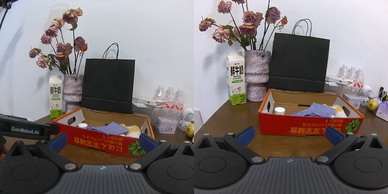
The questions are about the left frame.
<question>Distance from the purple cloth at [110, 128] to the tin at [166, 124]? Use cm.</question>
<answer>27.4</answer>
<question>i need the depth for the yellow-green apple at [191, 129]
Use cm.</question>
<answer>35.0</answer>
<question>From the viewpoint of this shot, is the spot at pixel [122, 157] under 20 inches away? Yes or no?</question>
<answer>yes</answer>
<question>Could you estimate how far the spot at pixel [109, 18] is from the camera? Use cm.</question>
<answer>57.3</answer>
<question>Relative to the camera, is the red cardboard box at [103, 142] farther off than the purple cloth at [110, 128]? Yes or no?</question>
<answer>no</answer>
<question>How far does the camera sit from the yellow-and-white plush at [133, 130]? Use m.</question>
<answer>0.346</answer>
